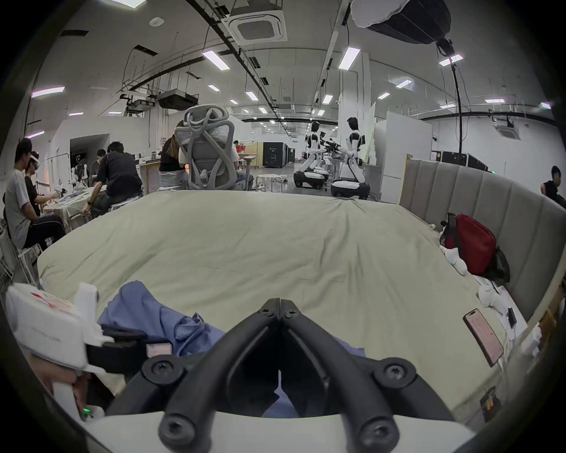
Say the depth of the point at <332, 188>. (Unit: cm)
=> approx. 294.5 centimetres
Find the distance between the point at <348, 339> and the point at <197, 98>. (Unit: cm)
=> approx. 834.8 centimetres
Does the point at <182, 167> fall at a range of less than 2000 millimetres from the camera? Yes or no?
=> yes
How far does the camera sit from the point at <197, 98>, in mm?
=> approx. 5155 millimetres
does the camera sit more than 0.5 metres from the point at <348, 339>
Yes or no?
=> no
